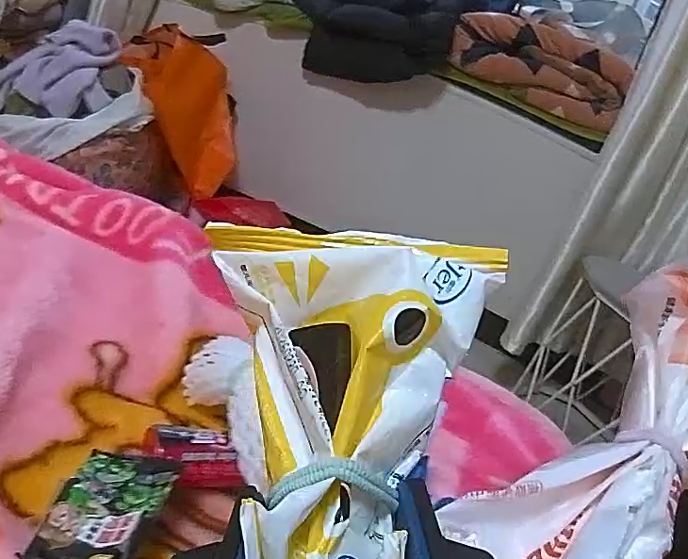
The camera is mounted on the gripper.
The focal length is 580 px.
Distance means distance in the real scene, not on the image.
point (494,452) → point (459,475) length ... 4.3 centimetres
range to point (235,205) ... 161.2 centimetres
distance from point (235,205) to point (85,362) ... 132.1 centimetres
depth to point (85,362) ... 32.5 centimetres
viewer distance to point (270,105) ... 168.2 centimetres
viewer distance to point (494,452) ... 38.8 centimetres
